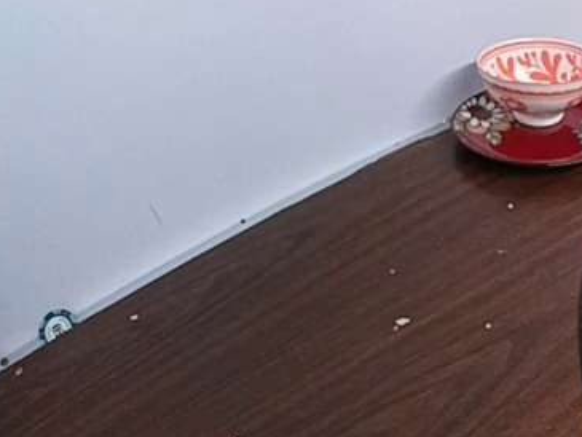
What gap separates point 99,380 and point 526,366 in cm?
29.4

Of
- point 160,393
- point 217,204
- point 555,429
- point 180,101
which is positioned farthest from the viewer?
point 217,204

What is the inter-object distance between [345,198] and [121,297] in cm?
20.8

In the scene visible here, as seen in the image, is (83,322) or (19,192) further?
(83,322)

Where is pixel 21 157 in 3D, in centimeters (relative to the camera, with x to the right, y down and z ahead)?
(-21.2, -5.1, 38.7)

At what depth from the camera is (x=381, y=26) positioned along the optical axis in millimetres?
465

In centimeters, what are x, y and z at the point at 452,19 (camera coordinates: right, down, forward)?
(15.2, -19.9, 49.1)

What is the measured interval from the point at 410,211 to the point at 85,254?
27.6 centimetres

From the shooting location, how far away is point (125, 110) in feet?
1.339

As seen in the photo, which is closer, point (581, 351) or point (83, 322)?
point (581, 351)

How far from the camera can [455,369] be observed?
291mm

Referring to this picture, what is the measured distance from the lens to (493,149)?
1.457ft

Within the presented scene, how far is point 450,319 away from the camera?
1.056 ft

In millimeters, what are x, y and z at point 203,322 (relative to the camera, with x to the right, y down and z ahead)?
(-65, 75, 385)

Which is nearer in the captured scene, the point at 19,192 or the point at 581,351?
the point at 581,351

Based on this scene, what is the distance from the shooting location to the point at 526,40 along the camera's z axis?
18.96 inches

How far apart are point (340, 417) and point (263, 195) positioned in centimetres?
24.9

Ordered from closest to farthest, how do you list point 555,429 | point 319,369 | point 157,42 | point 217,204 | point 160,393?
point 555,429 < point 319,369 < point 160,393 < point 157,42 < point 217,204

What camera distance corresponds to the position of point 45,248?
424 millimetres

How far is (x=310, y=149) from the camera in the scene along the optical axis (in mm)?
491

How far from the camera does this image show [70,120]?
1.290ft

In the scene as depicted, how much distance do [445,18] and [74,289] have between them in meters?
0.426

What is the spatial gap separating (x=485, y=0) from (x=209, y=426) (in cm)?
46.6
